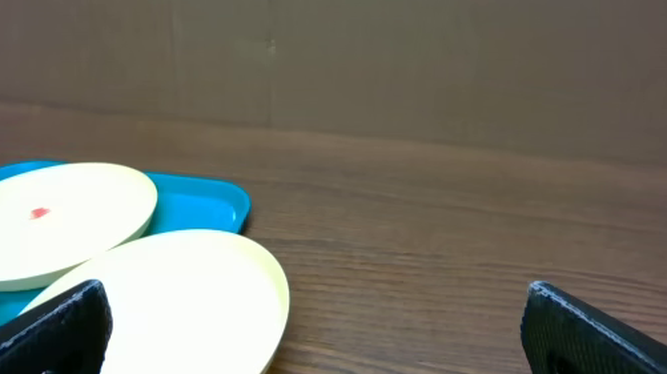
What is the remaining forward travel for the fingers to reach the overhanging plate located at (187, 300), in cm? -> about 17.7 centimeters
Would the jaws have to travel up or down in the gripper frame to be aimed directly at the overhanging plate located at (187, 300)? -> down
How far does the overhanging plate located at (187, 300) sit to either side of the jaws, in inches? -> left 3.9 inches
